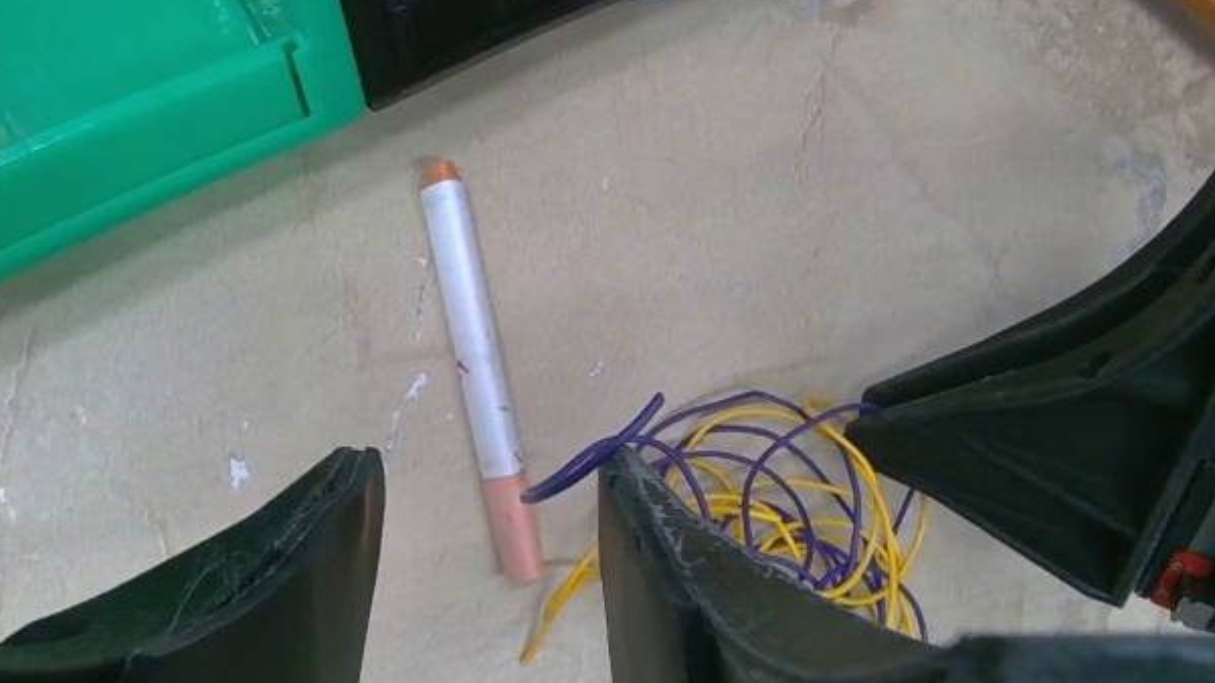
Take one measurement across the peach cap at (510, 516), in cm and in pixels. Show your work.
True size ≈ 3.2 cm
Endpoints: (502, 478), (524, 582)
Size in the image = √((524 − 502)² + (582 − 478)²) = 106 px
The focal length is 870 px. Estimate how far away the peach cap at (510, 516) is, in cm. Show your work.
Depth = focal length × true size / size in the image = 870 × 3.2 / 106 = 26.3 cm
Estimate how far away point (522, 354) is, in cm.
26.3
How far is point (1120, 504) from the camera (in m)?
0.213
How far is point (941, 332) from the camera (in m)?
0.305
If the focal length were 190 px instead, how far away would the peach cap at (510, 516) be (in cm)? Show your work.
Depth = focal length × true size / size in the image = 190 × 3.2 / 106 = 5.7 cm
